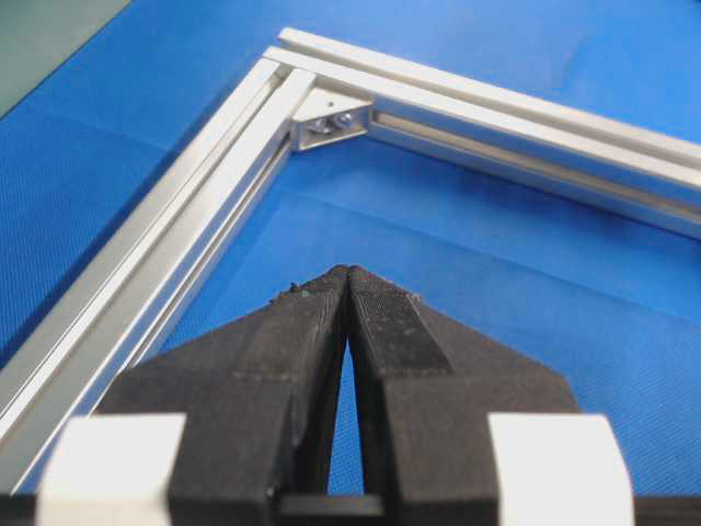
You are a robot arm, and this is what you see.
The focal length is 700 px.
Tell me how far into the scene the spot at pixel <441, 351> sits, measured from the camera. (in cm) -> ~8.5 centimeters
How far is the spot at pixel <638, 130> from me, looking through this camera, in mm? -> ~288 millimeters
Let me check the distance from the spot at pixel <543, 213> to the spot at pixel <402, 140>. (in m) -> ~0.070 meters
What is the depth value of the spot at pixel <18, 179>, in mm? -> ~298 millimeters
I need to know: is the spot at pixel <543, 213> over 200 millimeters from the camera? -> yes
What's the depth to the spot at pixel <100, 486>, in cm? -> ~6.2 centimeters
